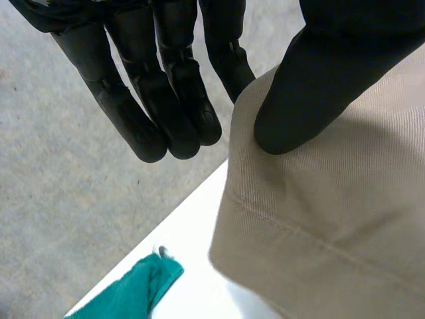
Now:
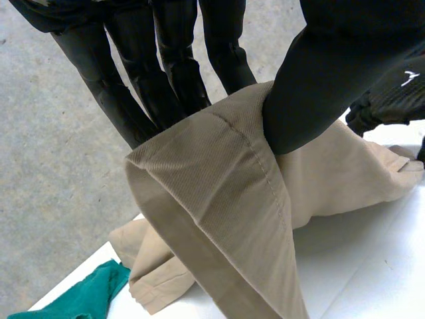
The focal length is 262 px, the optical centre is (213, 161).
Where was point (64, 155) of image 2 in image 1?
[93, 129]
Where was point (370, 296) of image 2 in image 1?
out of view
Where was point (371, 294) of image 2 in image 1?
out of view
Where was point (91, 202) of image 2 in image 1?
[129, 184]
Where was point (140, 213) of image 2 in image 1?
[189, 197]
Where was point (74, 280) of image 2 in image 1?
[112, 278]
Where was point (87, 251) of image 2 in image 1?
[129, 243]
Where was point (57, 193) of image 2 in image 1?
[89, 174]
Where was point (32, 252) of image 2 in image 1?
[68, 244]
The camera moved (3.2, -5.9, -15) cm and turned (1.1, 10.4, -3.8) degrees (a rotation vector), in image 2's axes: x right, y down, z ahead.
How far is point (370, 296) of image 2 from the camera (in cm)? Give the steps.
Same point in image 1: out of view, so can't triangulate
Estimated depth ≈ 27.6 cm
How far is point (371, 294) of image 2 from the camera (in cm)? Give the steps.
Same point in image 1: out of view, so can't triangulate
Estimated depth ≈ 27.6 cm
